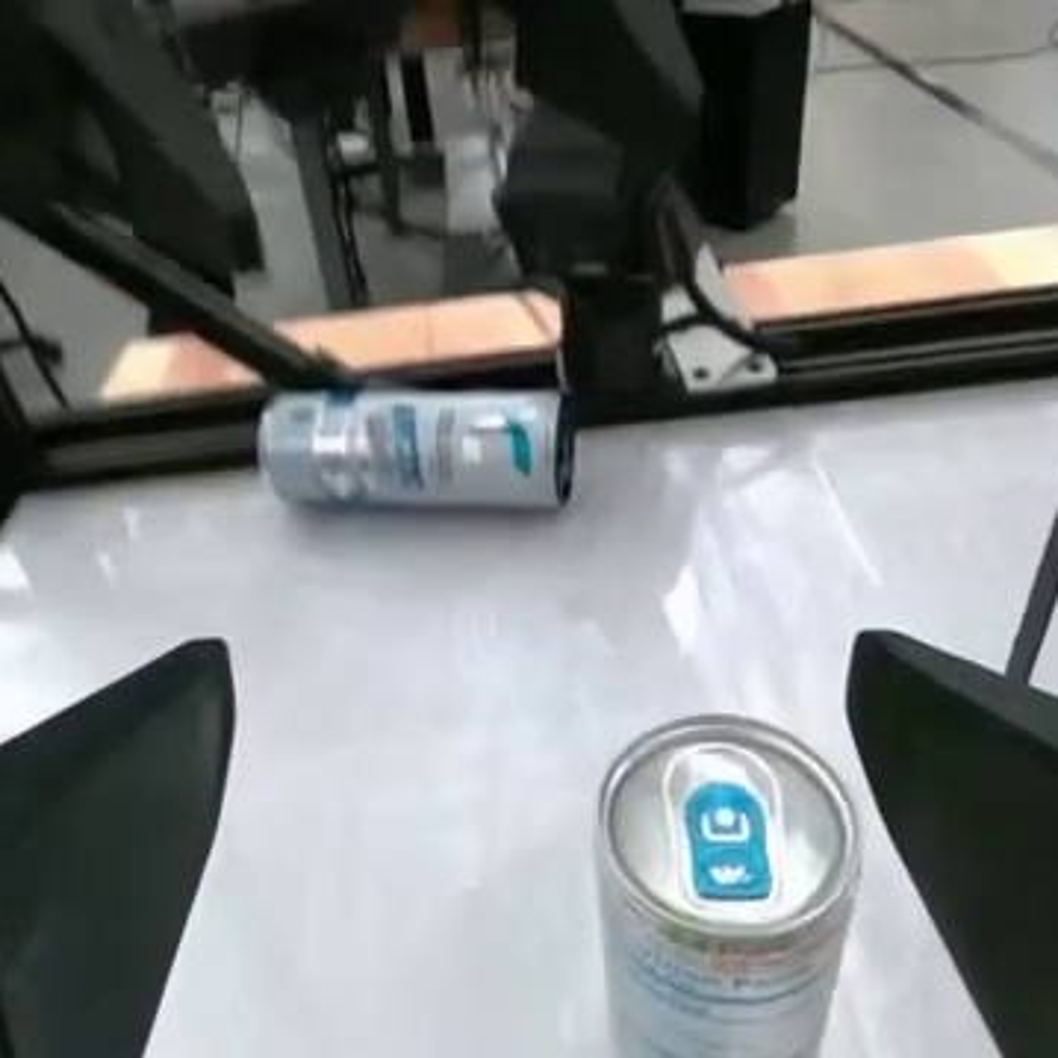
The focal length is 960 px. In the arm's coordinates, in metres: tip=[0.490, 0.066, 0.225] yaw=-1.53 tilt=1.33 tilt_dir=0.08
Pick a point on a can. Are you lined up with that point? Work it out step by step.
Can: at (729, 841)
Going straight down, the gripper lands: below the picture
Error right in the picture: about 0.030 m
Error up in the picture: about 0.040 m
Picture right, in the arm's axes = (cos(yaw), sin(yaw)) = (cos(-1.53), sin(-1.53)) = (0.041, -0.999)
Picture up, in the arm's axes = (-sin(yaw), cos(yaw)) = (0.999, 0.041)
Move = error right * picture right + error up * picture up = 0.030 * (0.041, -0.999) + 0.040 * (0.999, 0.041) = (0.041, -0.028) m
New position = tip + move = (0.490, 0.066) + (0.041, -0.028) = (0.531, 0.038) m
Length of the move = sqrt(0.041^2 + (-0.028)^2) = 0.050 m
Lined up (within 0.02 m)? 0.050 >= 0.02, so no
